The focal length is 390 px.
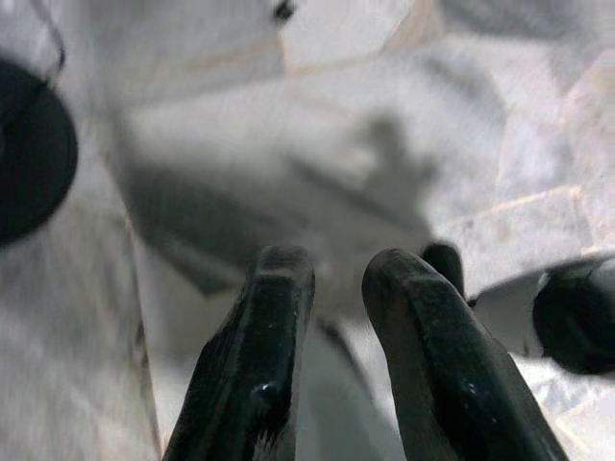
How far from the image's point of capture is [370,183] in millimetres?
642

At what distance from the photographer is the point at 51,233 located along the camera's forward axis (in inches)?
22.96

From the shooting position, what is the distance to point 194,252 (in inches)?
24.01

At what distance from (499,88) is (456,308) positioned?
0.74 metres

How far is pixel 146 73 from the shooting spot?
2.011 feet

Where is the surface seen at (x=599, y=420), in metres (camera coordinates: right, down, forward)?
(0.519, 0.343, 0.693)

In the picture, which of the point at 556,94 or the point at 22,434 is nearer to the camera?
the point at 22,434

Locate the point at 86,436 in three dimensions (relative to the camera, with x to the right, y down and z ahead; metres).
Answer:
(-0.339, 0.313, 0.583)

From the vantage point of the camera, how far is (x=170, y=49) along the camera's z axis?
618mm

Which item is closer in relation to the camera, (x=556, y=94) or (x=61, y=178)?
(x=61, y=178)

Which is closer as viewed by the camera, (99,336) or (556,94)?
(99,336)

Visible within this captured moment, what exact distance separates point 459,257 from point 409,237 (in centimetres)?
9.2

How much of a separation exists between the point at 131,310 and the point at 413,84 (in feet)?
1.93

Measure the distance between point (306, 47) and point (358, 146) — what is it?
0.606 feet

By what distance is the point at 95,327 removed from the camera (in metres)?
0.59

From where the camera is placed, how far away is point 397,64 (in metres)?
0.66

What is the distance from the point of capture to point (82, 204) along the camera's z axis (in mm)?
591

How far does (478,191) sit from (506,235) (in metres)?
0.09

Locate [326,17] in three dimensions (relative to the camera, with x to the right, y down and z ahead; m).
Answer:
(0.027, -0.353, 0.645)

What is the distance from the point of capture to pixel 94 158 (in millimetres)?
598

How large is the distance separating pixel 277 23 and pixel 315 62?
0.293 ft
